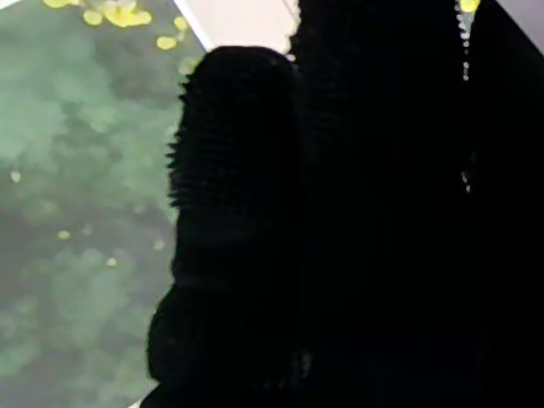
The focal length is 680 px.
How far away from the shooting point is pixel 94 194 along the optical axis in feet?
1.249

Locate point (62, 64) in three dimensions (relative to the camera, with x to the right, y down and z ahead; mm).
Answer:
(-95, -68, 368)

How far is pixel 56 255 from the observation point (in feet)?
1.266

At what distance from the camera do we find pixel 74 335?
0.396m

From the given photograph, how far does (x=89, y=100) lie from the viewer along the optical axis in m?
0.372

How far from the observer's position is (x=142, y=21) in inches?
14.53

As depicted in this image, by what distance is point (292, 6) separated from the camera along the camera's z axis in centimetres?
37.8

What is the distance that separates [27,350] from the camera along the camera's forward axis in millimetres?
397

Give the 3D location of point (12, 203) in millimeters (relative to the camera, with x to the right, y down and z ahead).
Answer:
(-116, -2, 379)

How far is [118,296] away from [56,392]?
0.057 m

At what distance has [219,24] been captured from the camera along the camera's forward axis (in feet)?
1.233

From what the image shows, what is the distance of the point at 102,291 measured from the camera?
391 mm

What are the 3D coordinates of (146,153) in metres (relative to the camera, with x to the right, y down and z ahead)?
(-0.059, -0.027, 0.380)
